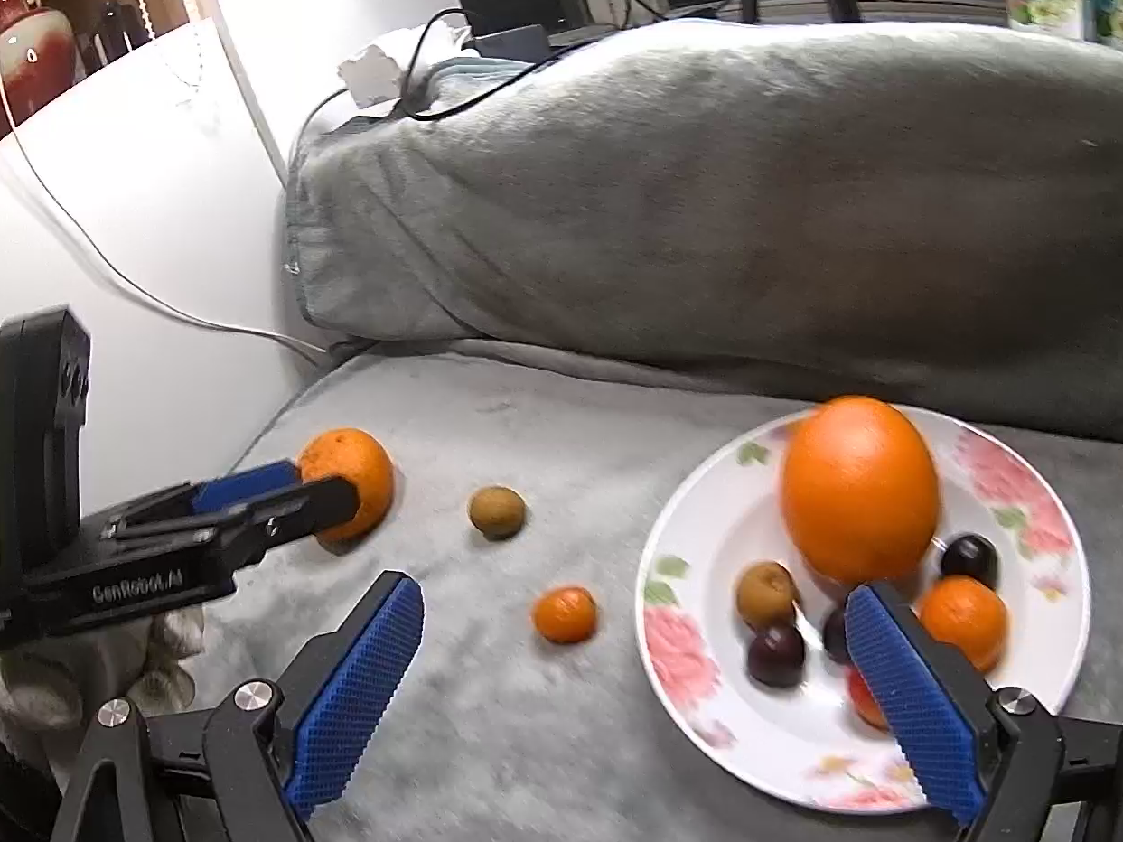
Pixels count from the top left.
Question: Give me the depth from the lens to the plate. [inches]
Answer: 7.7

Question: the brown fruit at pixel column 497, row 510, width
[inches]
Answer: 1.3

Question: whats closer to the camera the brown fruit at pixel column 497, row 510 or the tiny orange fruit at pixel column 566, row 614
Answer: tiny orange fruit

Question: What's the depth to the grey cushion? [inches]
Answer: 9.3

